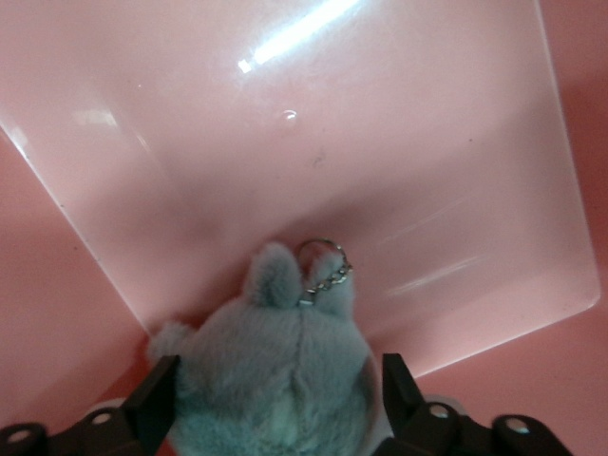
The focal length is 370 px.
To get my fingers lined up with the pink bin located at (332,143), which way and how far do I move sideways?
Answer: 2.2 cm to the right
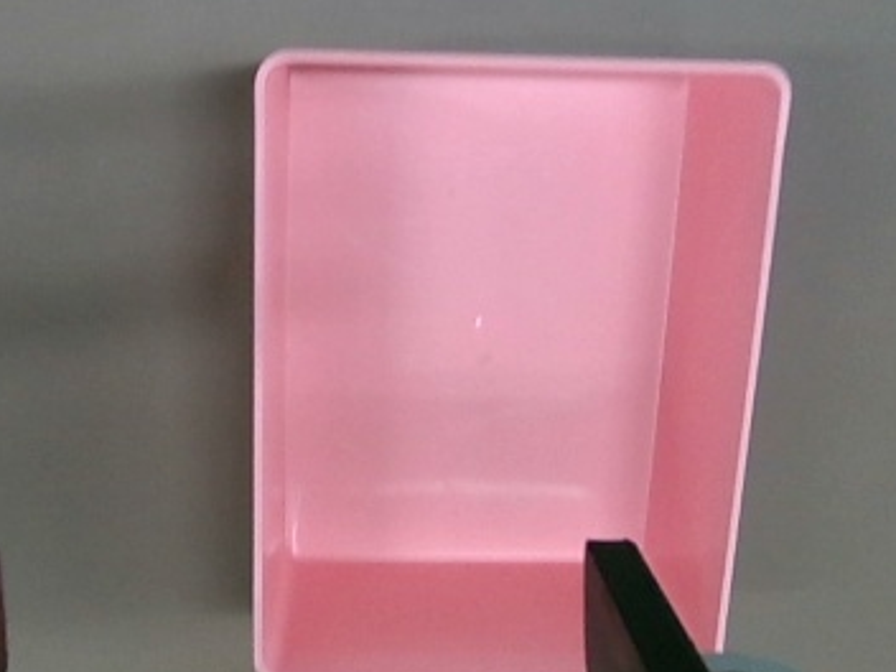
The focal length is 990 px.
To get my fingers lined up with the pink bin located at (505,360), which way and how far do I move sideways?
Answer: 9.9 cm to the right
